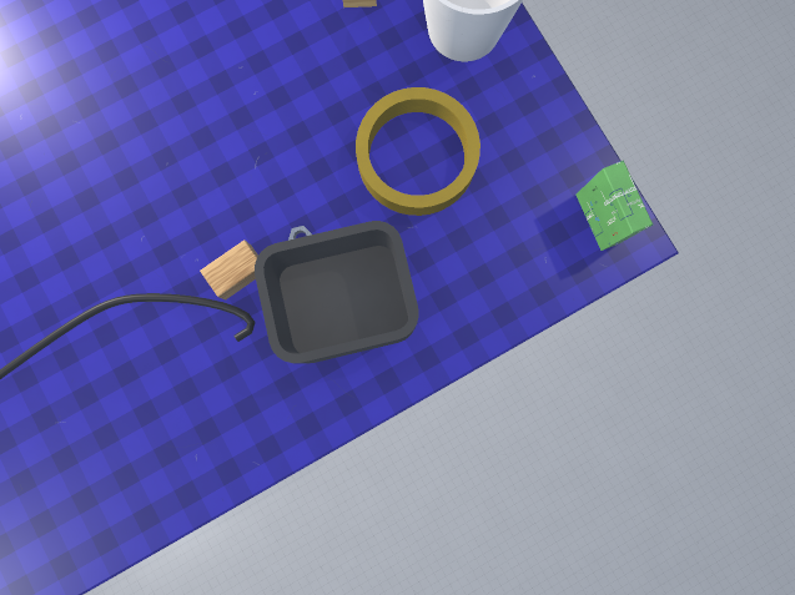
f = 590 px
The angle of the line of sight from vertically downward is 7°.
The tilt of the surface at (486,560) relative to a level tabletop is 0°.
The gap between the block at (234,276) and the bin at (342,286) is 0.4cm.
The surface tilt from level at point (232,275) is 1°.
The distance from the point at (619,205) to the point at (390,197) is 16.3cm.
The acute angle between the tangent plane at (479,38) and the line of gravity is 8°.
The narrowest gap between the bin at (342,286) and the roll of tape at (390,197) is 2.4cm.
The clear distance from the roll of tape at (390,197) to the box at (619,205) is 8.2cm.
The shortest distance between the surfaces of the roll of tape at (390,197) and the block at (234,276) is 10.0cm.
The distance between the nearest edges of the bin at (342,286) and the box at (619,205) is 14.6cm.
